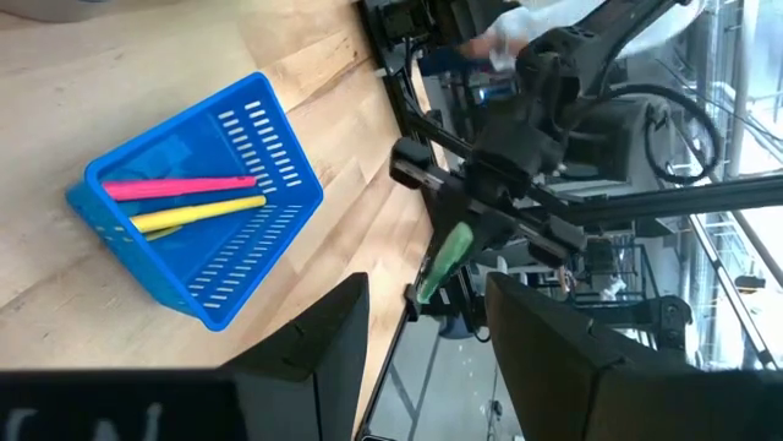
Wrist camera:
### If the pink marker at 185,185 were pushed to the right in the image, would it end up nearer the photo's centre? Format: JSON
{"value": "yes"}

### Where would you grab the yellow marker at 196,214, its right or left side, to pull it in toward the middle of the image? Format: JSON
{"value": "right"}

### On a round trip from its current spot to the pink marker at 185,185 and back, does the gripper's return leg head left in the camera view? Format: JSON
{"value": "no"}

